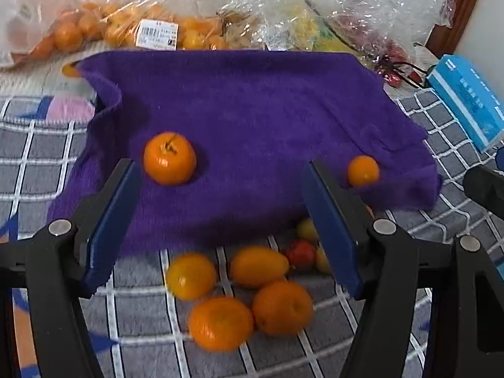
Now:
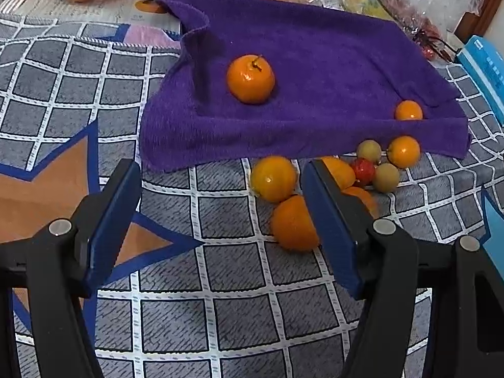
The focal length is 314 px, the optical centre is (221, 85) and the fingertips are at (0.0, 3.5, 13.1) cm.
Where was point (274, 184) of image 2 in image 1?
[189, 285]
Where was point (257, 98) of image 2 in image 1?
[178, 181]
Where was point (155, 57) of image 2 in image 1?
[76, 135]
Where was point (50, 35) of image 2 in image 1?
out of view
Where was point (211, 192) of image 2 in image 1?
[128, 288]
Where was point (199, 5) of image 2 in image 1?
[118, 72]
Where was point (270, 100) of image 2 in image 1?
[196, 178]
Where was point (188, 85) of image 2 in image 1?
[94, 179]
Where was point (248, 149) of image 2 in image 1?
[167, 239]
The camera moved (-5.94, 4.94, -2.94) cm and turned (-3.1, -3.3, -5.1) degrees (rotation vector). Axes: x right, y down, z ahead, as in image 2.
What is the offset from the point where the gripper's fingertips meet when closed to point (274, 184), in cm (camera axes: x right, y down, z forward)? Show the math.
Same point in image 1: (189, 285)
Lens distortion: too large to triangulate
Depth by eye ≈ 20.8 cm
Right of the camera ≈ 3.6 cm
Down from the camera ≈ 6.9 cm
From the fingertips = (right, down, depth) - fingertips = (3.6, 6.9, 20.8) - (0.0, 3.5, 13.1) = (3.6, 3.4, 7.7) cm
Is that point where the fingertips would close? no
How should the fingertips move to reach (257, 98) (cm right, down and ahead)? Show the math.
Same point in image 1: (178, 181)
Lens distortion: small
Corrected for the turn = (178, 181) rotated by (3.1, 3.3, 5.1) degrees = (189, 159)
Parallax in x = 189 - 257 = -68 px
Pixels from centre = 189 - 221 = -32 px
Depth = (focal length × move right - pixels from centre × move ahead) / parallax = (314 × (-5.94) - (-32) × (-2.94)) / (-68) = (-1865.16 - 94.08) / (-68) = -1959.24 / (-68) = 28.8 cm
Right of the camera = (x - centre x) × depth / focal length = (257 - 221) × 28.8 / 314 = 3.3 cm
Down from the camera = (y - centre y) × depth / focal length = (98 - 85) × 28.8 / 314 = 1.2 cm
From the fingertips = (right, down, depth) - fingertips = (3.3, 1.2, 28.8) - (0.0, 3.5, 13.1) = (3.3, -2.3, 15.7) cm
Is that point where the fingertips would close? no
